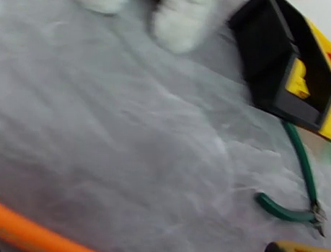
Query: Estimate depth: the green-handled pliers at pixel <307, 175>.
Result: I'd say 341 mm.
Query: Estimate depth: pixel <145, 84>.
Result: I'd say 247 mm.
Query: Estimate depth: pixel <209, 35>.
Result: I'd say 350 mm.
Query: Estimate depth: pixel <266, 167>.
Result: I'd say 303 mm.
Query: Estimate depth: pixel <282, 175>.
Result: I'd say 314 mm.
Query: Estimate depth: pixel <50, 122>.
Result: I'd say 182 mm.
